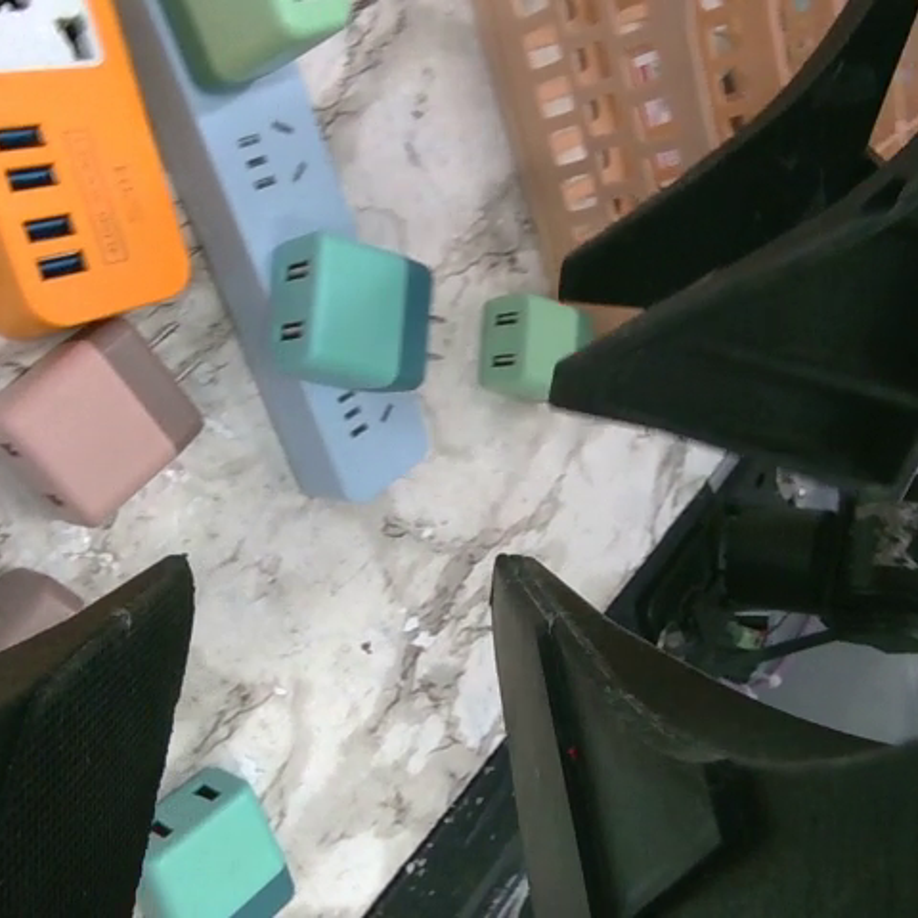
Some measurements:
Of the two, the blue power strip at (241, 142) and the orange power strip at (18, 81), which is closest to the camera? The orange power strip
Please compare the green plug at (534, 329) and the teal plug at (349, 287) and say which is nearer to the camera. The teal plug
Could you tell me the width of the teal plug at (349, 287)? Approx. 4.9cm
